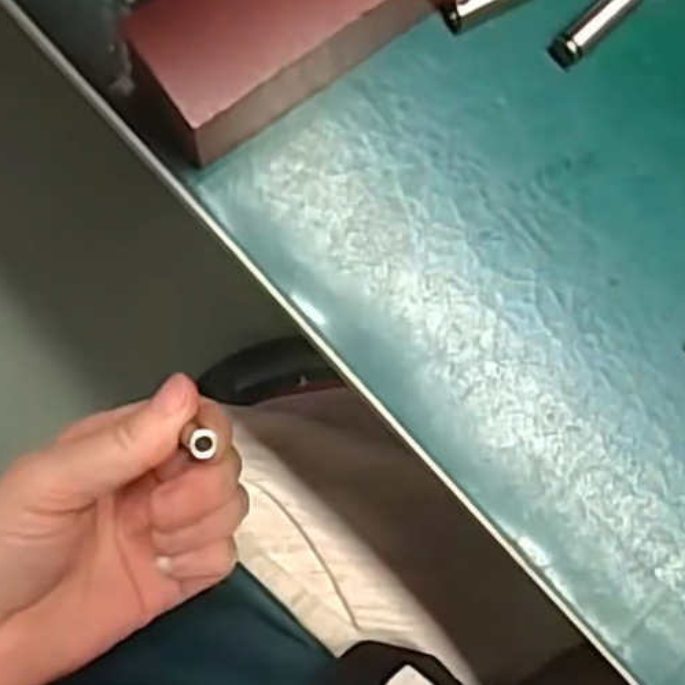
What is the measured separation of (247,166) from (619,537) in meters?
0.124

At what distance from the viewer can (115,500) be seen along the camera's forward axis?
28.4cm

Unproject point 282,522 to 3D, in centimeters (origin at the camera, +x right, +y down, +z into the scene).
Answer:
(-2.5, 7.3, 36.3)

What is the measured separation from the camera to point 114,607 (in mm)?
274

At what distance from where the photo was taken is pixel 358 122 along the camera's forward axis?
0.217 metres

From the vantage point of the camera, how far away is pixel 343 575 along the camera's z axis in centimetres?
35.8

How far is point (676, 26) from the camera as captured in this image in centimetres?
22.1

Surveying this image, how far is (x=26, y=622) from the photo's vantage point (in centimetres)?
25.5

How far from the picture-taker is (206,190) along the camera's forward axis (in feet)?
0.675

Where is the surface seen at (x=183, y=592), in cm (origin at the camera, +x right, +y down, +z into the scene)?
(-5.2, 8.0, 28.5)

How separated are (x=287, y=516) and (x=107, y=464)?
0.124 meters

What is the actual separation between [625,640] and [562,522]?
0.103ft

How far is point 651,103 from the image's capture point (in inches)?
8.69

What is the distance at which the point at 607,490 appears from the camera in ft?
0.703

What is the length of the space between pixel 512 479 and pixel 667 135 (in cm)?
9.2

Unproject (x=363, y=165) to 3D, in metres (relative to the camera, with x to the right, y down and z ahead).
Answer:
(0.005, -0.043, 0.216)

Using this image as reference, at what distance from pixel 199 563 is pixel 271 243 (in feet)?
0.370
